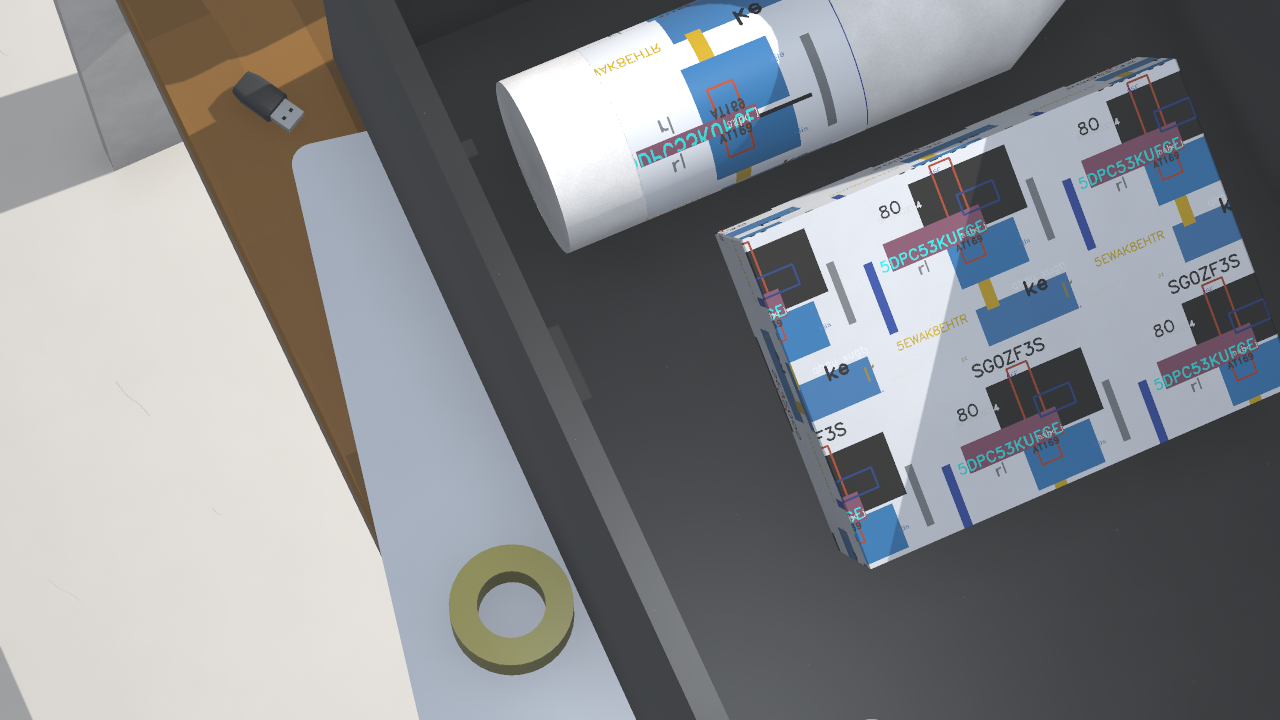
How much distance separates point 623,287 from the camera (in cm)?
184.5

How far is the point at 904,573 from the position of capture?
179.9 cm

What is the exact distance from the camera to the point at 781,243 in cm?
172.3

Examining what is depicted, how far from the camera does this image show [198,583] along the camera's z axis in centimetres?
245.4

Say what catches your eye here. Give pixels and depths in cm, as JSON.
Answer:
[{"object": "box", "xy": [1005, 309], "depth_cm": 174.5}, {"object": "plug", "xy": [267, 101], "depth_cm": 186.8}]

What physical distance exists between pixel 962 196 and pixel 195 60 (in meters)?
0.401

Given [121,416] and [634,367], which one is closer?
[634,367]

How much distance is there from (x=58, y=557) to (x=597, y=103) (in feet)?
2.634

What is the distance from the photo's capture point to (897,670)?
1.784m

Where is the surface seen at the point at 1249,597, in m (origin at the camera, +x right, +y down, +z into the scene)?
(0.286, 0.111, 1.796)

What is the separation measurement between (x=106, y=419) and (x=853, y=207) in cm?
88.7

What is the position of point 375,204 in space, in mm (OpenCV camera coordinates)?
(-128, -76, 1861)

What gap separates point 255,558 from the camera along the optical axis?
8.069 ft

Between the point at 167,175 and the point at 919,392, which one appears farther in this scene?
the point at 167,175

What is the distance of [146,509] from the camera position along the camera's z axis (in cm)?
247.0

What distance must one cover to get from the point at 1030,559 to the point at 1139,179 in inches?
7.43

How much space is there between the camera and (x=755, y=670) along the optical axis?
5.852ft

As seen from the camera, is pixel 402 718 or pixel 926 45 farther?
pixel 402 718
